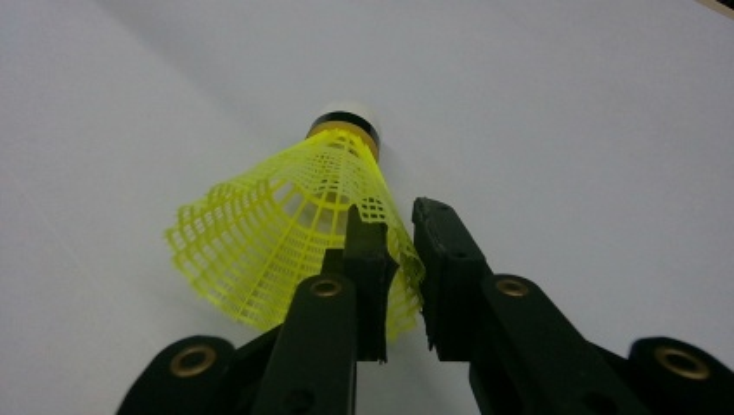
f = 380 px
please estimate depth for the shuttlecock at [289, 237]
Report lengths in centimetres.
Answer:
Its depth is about 11.0 centimetres.
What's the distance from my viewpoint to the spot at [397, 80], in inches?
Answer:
About 7.1 inches.
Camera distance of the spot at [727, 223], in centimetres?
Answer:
Depth: 16.8 centimetres.
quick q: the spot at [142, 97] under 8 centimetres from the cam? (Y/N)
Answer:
N.
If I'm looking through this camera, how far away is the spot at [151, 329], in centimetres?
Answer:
It's roughly 11.0 centimetres from the lens.
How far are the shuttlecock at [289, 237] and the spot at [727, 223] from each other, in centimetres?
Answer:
Looks like 19.3 centimetres.
